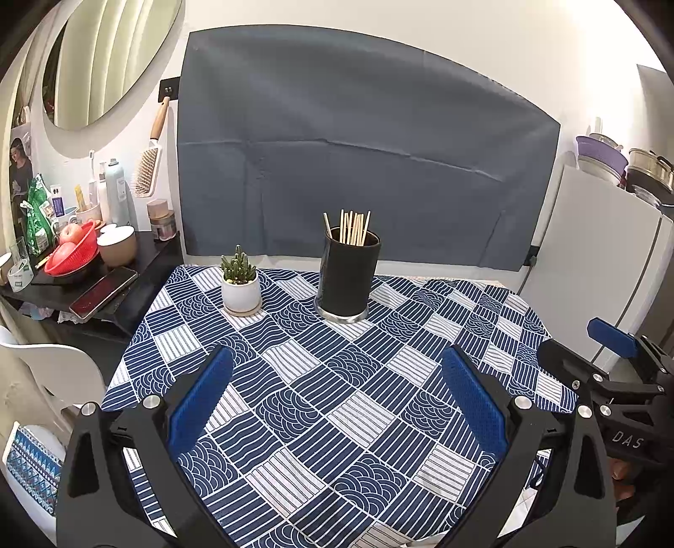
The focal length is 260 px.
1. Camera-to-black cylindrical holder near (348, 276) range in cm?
47cm
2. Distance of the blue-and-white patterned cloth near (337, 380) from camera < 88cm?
yes
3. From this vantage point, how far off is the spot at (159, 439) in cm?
5cm
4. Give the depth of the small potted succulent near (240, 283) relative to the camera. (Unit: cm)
46cm
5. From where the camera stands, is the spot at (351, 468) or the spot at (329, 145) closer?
the spot at (351, 468)
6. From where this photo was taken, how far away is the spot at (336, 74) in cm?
47cm
